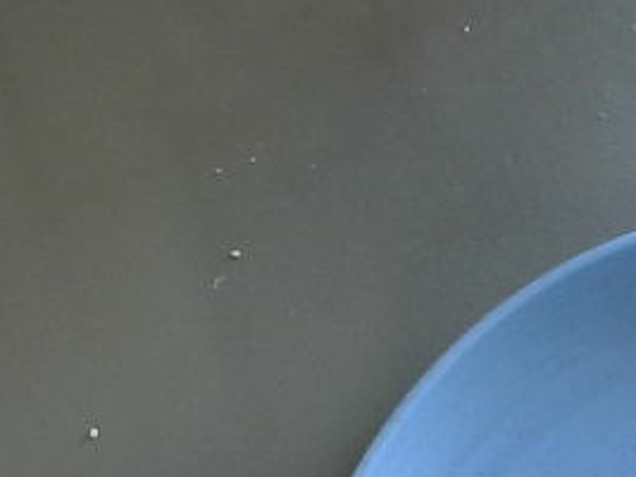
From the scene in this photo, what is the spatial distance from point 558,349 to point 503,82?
6.6cm

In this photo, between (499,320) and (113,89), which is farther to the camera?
(113,89)

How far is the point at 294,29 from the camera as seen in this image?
26.0cm

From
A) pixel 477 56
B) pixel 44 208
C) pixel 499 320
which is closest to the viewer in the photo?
pixel 499 320

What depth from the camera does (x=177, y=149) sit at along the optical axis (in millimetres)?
251

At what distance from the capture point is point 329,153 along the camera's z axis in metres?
0.26

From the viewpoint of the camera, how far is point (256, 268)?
0.819ft

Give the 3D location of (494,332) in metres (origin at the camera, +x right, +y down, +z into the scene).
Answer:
(0.035, 0.019, 0.225)

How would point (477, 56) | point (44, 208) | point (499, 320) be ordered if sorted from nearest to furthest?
point (499, 320), point (44, 208), point (477, 56)

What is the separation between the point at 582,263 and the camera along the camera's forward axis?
0.753ft

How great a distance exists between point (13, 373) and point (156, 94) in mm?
70

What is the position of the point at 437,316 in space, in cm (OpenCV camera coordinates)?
(2.7, 1.7, 25.5)

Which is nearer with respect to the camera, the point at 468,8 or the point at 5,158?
the point at 5,158

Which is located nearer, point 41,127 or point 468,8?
point 41,127

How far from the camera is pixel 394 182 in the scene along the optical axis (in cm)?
25.8

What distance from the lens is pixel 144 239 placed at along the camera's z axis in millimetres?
247

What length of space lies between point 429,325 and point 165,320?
0.195ft

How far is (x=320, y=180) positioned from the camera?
0.26 metres

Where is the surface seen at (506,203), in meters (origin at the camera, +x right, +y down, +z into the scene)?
(0.043, -0.008, 0.261)

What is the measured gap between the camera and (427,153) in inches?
10.24

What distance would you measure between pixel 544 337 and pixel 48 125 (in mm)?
118

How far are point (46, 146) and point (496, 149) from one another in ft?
0.34

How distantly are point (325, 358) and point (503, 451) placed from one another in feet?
0.14
